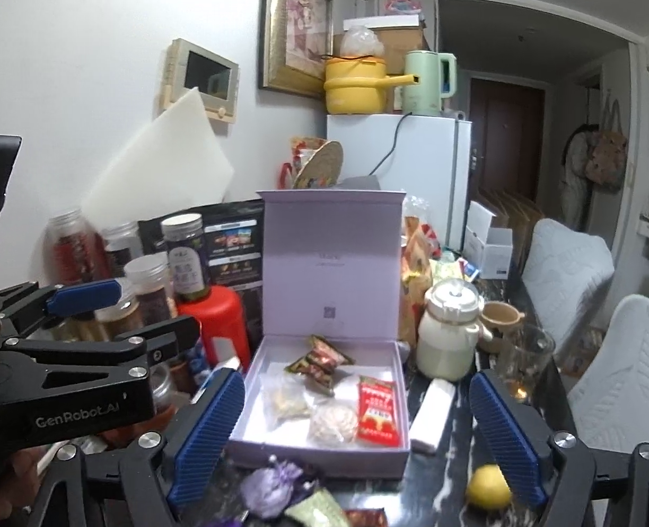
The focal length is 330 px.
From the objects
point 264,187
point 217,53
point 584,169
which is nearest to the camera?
point 217,53

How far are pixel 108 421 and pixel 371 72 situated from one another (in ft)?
3.740

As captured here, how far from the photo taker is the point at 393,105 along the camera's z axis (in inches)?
45.04

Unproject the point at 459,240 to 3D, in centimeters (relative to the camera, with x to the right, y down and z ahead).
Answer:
(47.2, -8.4, 107.9)

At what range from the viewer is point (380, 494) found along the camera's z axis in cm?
30.8

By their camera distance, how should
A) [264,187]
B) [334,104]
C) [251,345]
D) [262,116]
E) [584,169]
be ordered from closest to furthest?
[251,345] → [262,116] → [264,187] → [334,104] → [584,169]

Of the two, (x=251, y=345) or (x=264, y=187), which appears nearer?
(x=251, y=345)

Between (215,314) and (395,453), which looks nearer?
(395,453)

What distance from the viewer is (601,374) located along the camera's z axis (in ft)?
1.205

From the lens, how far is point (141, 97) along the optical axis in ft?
1.549

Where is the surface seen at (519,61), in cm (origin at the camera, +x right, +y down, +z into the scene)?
(180.5, -200.5, 229.3)

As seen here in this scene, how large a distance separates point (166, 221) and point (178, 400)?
0.239 meters

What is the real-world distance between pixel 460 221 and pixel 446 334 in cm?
72.4

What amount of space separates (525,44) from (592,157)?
1.059 meters

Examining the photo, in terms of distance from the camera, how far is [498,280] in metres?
0.839

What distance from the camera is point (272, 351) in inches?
21.17

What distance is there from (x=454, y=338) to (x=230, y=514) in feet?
1.268

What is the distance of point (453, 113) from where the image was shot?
101.2 cm

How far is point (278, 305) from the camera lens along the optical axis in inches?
20.81

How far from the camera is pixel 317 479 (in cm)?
33.1

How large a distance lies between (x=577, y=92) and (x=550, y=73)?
1.182 feet

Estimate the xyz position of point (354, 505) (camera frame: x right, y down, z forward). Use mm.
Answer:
(27, 276, 299)

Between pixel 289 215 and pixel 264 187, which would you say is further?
pixel 264 187
